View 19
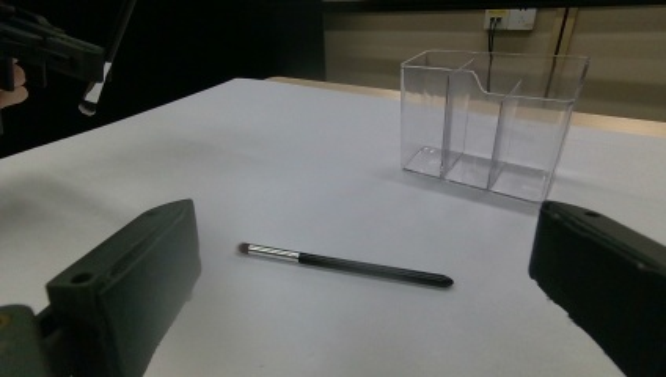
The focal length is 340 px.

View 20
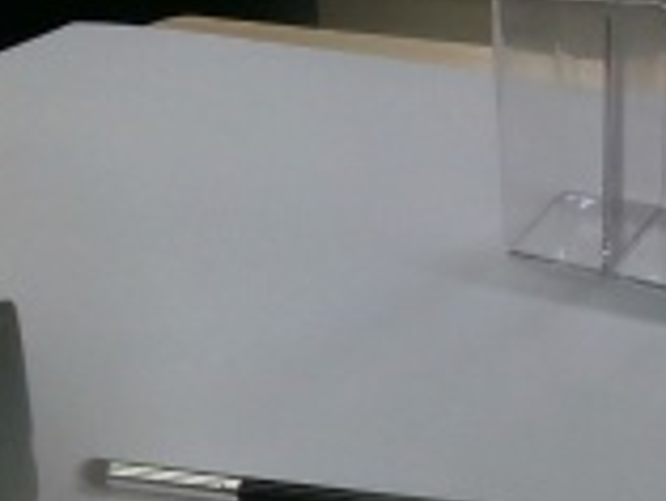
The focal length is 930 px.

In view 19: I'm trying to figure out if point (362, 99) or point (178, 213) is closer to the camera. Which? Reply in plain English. point (178, 213)
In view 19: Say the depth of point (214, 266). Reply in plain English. Looks like 24.7 centimeters.
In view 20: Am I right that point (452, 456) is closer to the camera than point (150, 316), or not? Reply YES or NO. YES.
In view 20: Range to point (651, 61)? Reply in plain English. Point (651, 61) sits about 27.5 centimeters away.
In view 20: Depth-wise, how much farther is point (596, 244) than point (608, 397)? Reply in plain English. Estimated 5.2 centimeters.
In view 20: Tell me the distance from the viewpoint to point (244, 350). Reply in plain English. That's 31.5 centimeters.
